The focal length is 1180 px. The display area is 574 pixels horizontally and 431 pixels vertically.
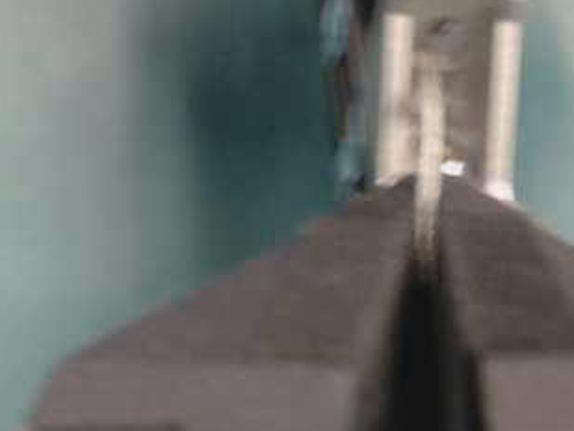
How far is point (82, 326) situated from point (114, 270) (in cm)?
1.0

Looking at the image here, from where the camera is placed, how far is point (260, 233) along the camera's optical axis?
0.211m

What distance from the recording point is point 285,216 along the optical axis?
213 mm

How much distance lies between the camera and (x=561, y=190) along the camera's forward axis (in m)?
0.225

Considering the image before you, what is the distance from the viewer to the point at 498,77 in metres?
0.168

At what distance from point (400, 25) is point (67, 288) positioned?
66mm

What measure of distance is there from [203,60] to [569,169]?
0.075 m

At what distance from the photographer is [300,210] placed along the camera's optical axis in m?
0.215

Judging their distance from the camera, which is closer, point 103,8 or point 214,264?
point 214,264

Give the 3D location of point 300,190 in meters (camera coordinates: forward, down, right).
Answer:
(0.218, -0.005, 0.002)

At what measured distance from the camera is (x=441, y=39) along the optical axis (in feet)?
0.565

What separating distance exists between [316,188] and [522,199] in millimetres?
40

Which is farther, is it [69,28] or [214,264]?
[69,28]

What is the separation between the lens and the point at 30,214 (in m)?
0.207

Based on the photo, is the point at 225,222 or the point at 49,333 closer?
the point at 49,333

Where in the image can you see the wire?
[428, 143]

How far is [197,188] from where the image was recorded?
215mm

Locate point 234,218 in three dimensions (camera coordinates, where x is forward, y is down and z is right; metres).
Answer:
(0.212, 0.000, -0.009)
